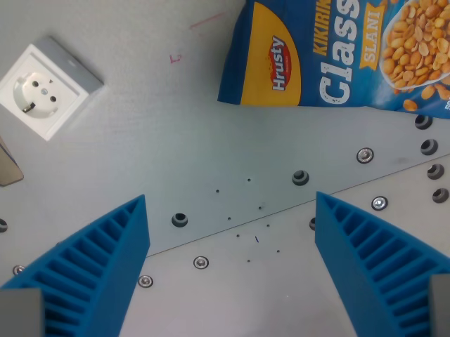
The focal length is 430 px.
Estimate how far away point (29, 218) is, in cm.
46.8
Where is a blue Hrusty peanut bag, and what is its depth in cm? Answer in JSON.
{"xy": [337, 53], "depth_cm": 37.8}
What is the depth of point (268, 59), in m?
0.377
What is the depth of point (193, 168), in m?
0.449
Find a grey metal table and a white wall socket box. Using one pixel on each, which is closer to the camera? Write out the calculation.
Grey metal table: pixel (162, 140), depth: about 43.6 cm
White wall socket box: pixel (46, 84), depth: about 37.5 cm
Depths: 37.5 < 43.6
Closer: white wall socket box
